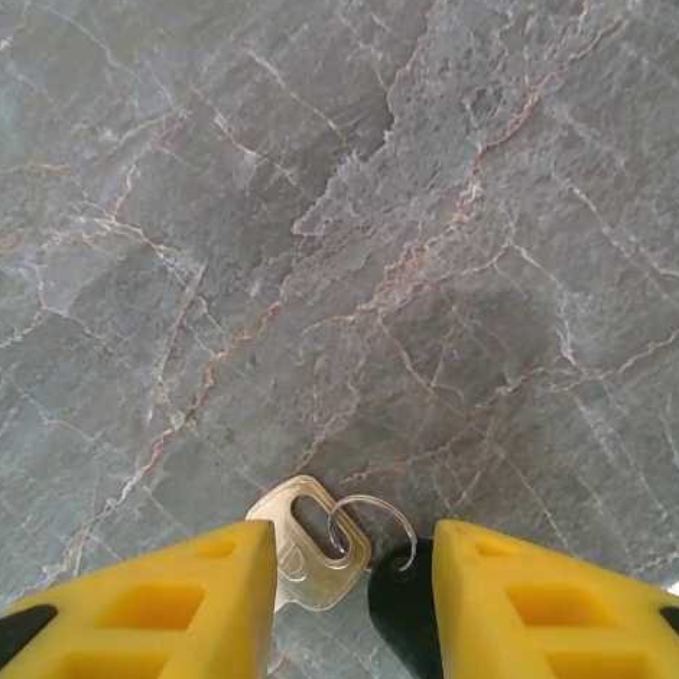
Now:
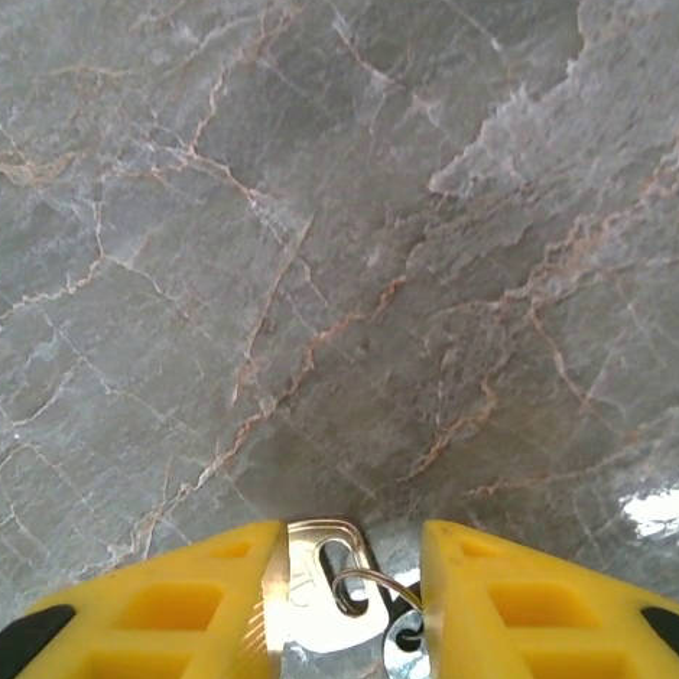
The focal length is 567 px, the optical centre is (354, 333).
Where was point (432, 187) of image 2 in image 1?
[295, 230]
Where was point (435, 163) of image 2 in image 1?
[296, 213]
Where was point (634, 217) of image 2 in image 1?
[447, 239]
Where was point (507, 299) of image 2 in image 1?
[360, 312]
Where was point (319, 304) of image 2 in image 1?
[215, 330]
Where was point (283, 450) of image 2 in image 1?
[192, 458]
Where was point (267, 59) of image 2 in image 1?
[168, 148]
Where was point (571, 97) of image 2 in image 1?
[389, 156]
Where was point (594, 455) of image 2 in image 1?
[443, 435]
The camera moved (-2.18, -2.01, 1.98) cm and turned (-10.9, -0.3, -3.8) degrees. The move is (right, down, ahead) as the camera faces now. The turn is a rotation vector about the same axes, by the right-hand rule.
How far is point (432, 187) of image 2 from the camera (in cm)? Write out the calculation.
Same point in image 1: (295, 230)
Lens distortion: small
With the camera's turn undone = (295, 230) rotated by (10.9, 0.3, 3.8) degrees = (306, 109)
Shift in x = 306 - 432 = -126 px
Pixels from centre = 306 - 354 = -48 px
Depth = (focal length * move right - pixels from centre * move ahead) / shift = (567 * (-2.18) - (-48) * 1.98) / (-126) = (-1236.06 - (-95.04)) / (-126) = -1141.02 / (-126) = 9.1 cm
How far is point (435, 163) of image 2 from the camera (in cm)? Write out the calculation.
Same point in image 1: (296, 213)
Lens distortion: small
With the camera's turn undone = (296, 213) rotated by (10.9, 0.3, 3.8) degrees = (308, 90)
Shift in x = 308 - 435 = -127 px
Pixels from centre = 308 - 354 = -46 px
Depth = (focal length * move right - pixels from centre * move ahead) / shift = (567 * (-2.18) - (-46) * 1.98) / (-127) = (-1236.06 - (-91.08)) / (-127) = -1144.98 / (-127) = 9.0 cm
